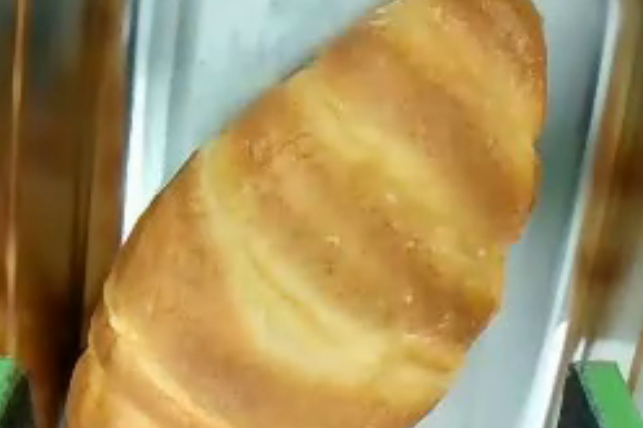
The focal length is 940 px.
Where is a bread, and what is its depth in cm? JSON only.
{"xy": [317, 242], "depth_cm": 15.7}
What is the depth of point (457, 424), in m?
0.206
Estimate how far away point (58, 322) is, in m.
0.191
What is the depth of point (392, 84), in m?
0.159
